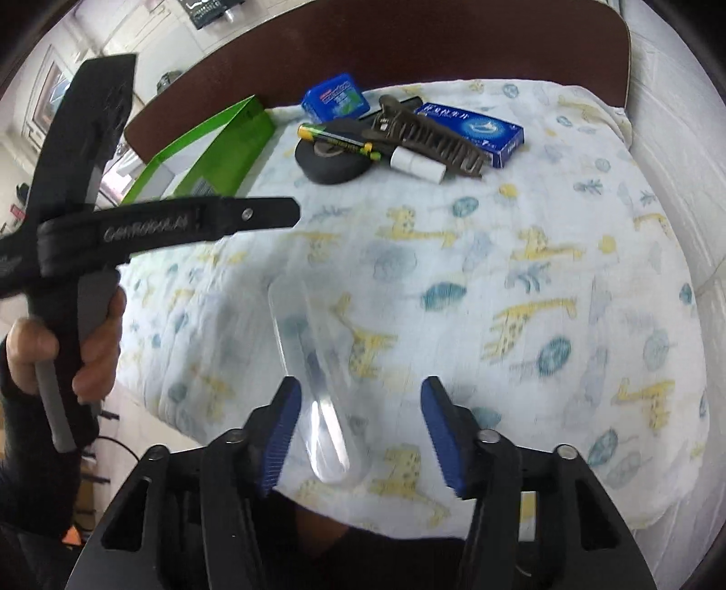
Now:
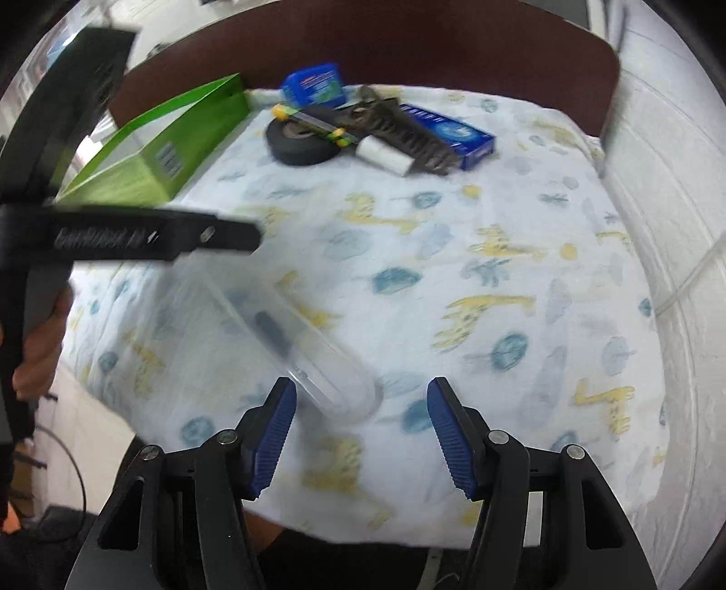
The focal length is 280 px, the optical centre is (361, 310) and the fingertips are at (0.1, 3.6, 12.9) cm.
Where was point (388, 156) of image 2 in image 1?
[421, 165]
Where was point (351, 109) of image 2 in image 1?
[375, 119]
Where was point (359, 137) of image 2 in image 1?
[389, 149]
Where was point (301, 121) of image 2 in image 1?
[328, 140]
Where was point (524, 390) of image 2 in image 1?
[568, 393]
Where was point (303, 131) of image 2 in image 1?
[333, 148]
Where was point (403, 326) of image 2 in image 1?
[454, 341]
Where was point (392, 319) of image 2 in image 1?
[443, 334]
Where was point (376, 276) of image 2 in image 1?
[425, 293]
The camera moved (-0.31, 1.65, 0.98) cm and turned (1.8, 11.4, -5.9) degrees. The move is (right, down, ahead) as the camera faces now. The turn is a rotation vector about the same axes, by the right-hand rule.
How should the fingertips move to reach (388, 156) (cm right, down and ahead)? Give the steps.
Match in image 1: (421, 165)
Lens distortion: too large to triangulate
Estimated depth ≈ 18.7 cm
Right of the camera ≈ 2.1 cm
Down from the camera ≈ -11.6 cm
From the fingertips = (right, down, depth) - fingertips = (2.1, -11.6, 18.7) - (0.1, 3.6, 12.9) = (2.0, -15.2, 5.8) cm
Would the fingertips close on that exact spot? no
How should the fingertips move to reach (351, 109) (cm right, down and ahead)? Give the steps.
Match in image 1: (375, 119)
Lens distortion: too large to triangulate
Estimated depth ≈ 18.8 cm
Right of the camera ≈ -0.8 cm
Down from the camera ≈ -16.6 cm
From the fingertips = (right, down, depth) - fingertips = (-0.8, -16.6, 18.8) - (0.1, 3.6, 12.9) = (-0.9, -20.2, 5.9) cm
Would the fingertips close on that exact spot? no
